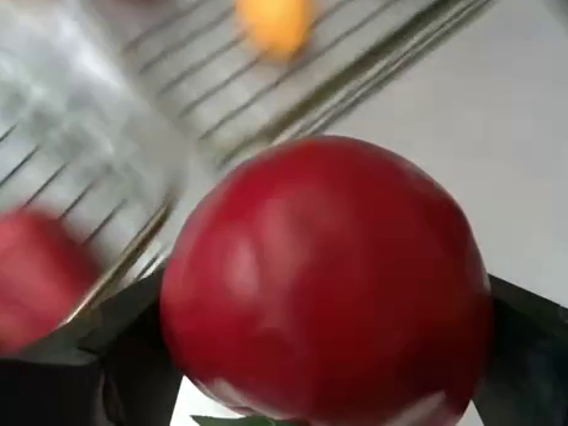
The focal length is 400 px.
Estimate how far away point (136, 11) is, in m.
0.318
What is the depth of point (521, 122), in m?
0.281
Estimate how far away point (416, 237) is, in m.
0.062
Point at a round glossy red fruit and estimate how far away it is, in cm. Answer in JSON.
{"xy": [326, 278], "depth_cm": 5.9}
